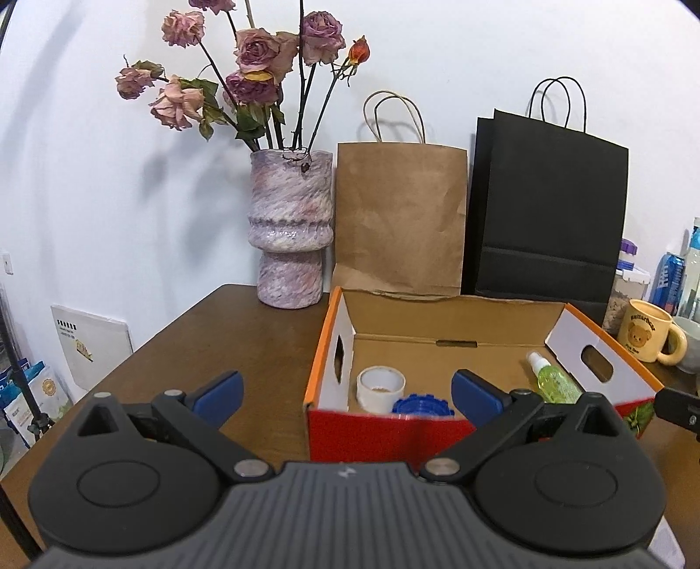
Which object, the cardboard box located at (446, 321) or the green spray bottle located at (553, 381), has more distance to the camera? cardboard box
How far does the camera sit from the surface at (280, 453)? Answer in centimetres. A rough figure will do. 24
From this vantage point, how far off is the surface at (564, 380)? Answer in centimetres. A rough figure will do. 29
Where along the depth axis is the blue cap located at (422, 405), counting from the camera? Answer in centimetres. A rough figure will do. 28
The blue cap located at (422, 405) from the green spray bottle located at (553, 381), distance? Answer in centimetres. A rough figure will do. 16
